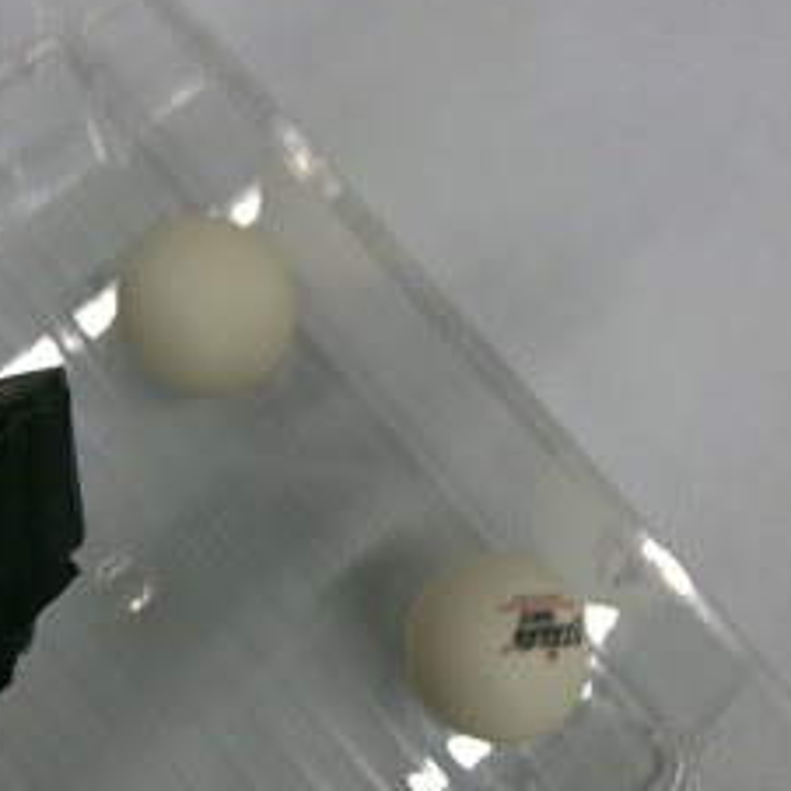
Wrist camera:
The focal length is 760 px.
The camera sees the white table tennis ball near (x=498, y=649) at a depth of 15 centimetres.
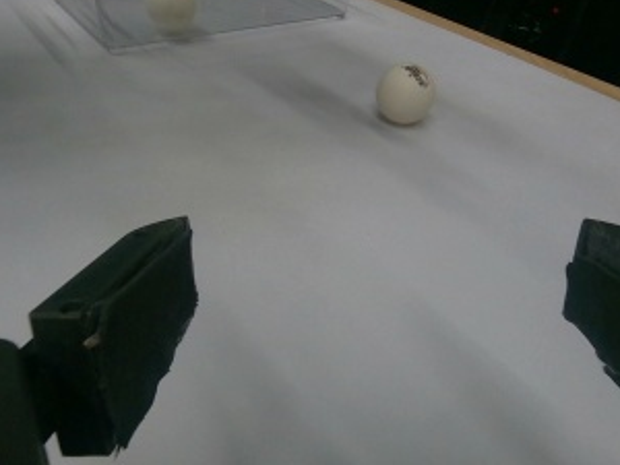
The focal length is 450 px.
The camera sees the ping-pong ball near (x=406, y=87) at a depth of 29 centimetres.
